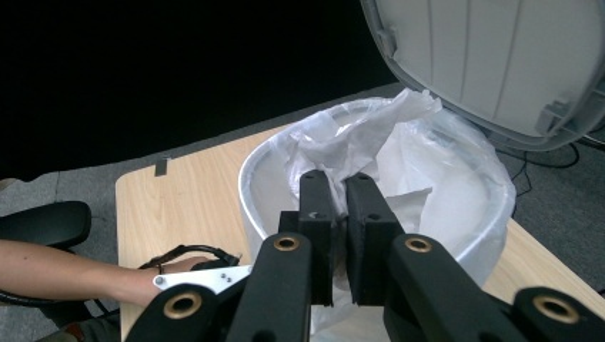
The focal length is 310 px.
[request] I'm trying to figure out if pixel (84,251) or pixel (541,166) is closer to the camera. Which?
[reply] pixel (84,251)
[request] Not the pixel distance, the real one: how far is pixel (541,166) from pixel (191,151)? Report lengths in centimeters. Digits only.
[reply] 168.8
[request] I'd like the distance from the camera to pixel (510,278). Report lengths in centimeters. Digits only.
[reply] 43.7
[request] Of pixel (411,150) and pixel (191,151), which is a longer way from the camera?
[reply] pixel (191,151)
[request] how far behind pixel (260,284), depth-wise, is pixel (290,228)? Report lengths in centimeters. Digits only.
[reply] 2.9
